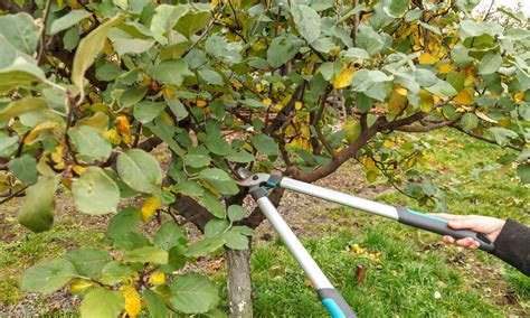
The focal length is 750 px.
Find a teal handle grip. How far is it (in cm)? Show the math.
Location: (441, 227)
Edge pixels: (396, 208), (494, 245)
Size in the image = √((494 − 396)² + (245 − 208)²) = 105 px
Actual size ≈ 22.7 cm
Distance from the camera = focal length × actual size / size in the image = 750 × 22.7 / 105 = 162.1 cm
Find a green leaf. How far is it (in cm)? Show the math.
Location: (91, 49)
Edge pixels: (72, 82), (115, 16)
Size in the image = √((115 − 72)² + (82 − 16)²) = 79 px
Actual size ≈ 10.2 cm
Distance from the camera = focal length × actual size / size in the image = 750 × 10.2 / 79 = 96.8 cm
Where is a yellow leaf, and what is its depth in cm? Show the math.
Location: (39, 130)
Edge pixels: (24, 140), (55, 122)
Size in the image = √((55 − 24)² + (140 − 122)²) = 36 px
Actual size ≈ 4.8 cm
Distance from the camera = focal length × actual size / size in the image = 750 × 4.8 / 36 = 100.0 cm
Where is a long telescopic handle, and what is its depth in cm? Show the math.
Location: (385, 212)
Edge pixels: (271, 178), (494, 245)
Size in the image = √((494 − 271)² + (245 − 178)²) = 233 px
Actual size ≈ 50.1 cm
Distance from the camera = focal length × actual size / size in the image = 750 × 50.1 / 233 = 161.3 cm
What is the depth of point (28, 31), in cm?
105.7
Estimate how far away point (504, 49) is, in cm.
137.6
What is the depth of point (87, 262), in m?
1.268
